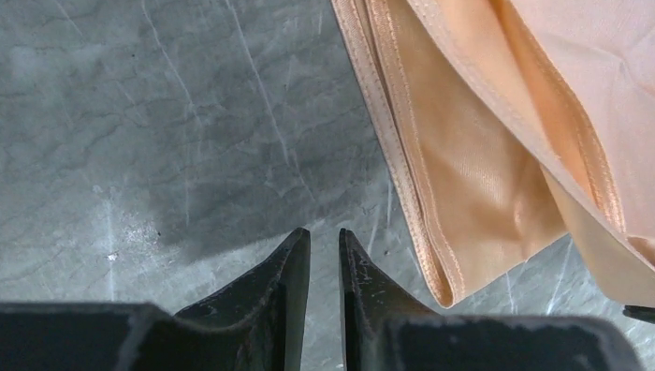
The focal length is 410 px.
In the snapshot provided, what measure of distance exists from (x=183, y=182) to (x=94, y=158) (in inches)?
1.07

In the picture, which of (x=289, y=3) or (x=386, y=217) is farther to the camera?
(x=386, y=217)

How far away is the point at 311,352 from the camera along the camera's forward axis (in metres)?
0.19

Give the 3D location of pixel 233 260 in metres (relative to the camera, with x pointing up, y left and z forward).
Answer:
(-0.029, 0.036, 0.155)

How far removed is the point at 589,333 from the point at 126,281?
14.6 centimetres

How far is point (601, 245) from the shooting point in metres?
0.15

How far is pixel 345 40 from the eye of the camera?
0.14m

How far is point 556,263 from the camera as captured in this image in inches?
9.02

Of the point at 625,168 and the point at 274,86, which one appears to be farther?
the point at 625,168

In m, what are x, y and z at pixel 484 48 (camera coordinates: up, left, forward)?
(0.050, -0.058, 0.147)

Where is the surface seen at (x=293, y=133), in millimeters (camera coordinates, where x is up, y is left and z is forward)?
(18, 12, 144)

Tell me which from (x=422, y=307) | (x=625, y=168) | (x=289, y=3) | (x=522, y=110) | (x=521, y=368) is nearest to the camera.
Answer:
(x=521, y=368)

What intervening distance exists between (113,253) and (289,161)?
6.7 centimetres

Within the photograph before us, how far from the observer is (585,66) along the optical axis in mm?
173

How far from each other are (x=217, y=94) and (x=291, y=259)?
0.194ft

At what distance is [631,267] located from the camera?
0.15 m

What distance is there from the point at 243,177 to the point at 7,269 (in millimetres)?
78

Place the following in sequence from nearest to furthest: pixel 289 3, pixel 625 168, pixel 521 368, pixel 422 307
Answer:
pixel 521 368
pixel 422 307
pixel 289 3
pixel 625 168

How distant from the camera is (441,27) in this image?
13.9cm

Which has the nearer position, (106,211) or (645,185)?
(106,211)

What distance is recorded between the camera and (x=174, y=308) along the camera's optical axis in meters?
0.15

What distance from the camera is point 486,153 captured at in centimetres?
16.8

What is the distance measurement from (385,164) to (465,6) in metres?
0.06
